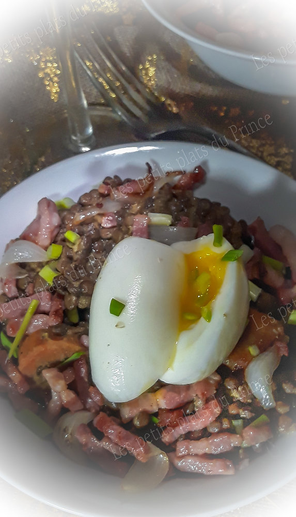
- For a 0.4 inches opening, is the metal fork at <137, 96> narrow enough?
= no
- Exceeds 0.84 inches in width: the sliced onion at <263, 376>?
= no
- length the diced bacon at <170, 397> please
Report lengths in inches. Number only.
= 1.5
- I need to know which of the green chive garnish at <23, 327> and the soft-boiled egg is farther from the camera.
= green chive garnish
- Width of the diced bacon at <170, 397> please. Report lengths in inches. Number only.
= 0.4
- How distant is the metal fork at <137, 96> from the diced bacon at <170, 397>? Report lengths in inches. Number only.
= 6.2
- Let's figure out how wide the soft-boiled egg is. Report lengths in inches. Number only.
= 2.2
